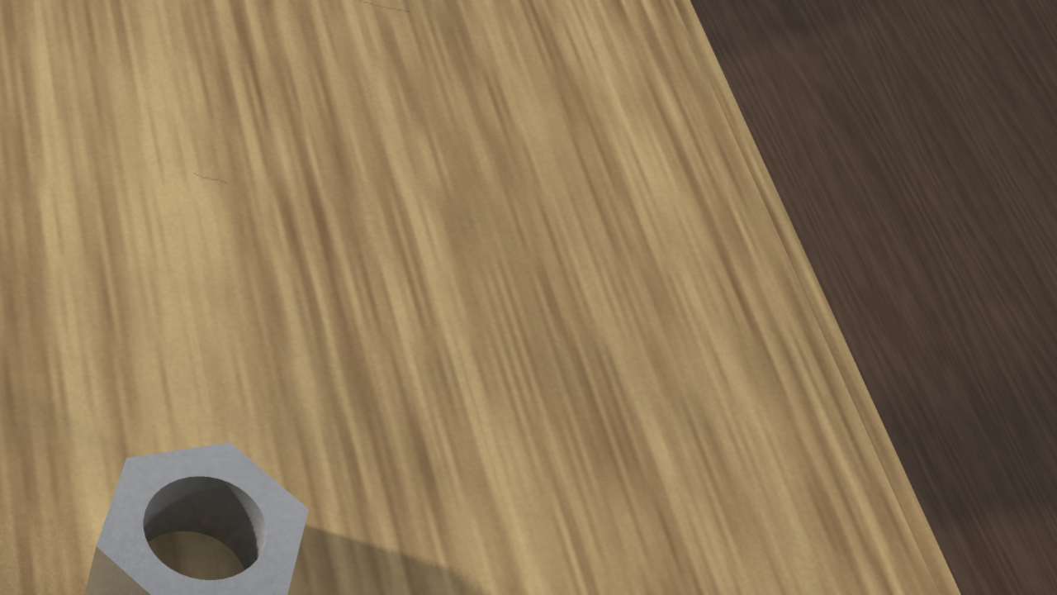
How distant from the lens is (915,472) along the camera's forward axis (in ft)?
5.012

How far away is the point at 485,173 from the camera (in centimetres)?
33.0

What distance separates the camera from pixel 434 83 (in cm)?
34.1

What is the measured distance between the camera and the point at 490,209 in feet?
1.063

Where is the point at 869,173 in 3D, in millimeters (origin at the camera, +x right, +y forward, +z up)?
(324, 1765, 117)

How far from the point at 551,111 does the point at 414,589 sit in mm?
111

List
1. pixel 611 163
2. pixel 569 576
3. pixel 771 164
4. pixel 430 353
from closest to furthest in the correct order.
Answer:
pixel 569 576
pixel 430 353
pixel 611 163
pixel 771 164

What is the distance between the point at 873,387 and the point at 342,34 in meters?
1.284

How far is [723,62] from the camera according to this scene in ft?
5.937

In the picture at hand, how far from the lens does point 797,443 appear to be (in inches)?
12.20

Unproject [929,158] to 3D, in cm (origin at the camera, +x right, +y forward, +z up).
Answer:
(39.1, 181.0, 13.6)

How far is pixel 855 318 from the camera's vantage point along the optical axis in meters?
1.627

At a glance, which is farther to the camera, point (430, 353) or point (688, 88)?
point (688, 88)

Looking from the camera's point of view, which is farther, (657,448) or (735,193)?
(735,193)

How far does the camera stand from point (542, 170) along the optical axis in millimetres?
335

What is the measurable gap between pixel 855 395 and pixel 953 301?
1400mm

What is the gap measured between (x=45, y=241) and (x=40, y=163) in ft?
0.055
